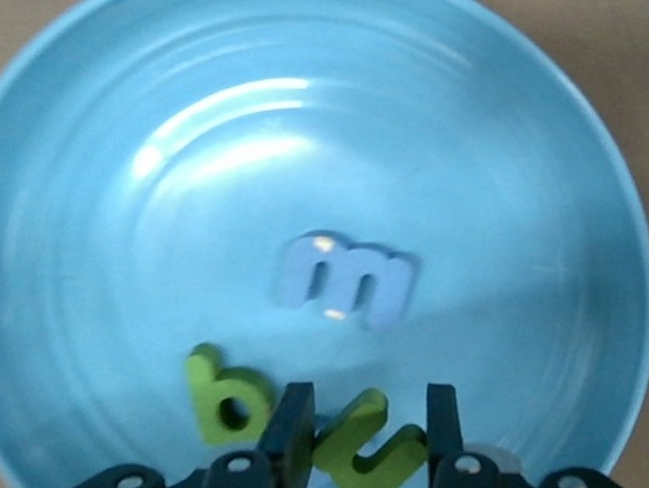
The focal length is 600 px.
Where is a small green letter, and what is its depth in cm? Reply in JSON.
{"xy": [233, 400], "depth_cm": 19.5}
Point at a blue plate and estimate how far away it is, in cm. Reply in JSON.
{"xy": [236, 106], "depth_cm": 17.5}
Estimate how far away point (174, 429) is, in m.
0.20
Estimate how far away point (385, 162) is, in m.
0.18
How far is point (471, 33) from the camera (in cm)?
15.1
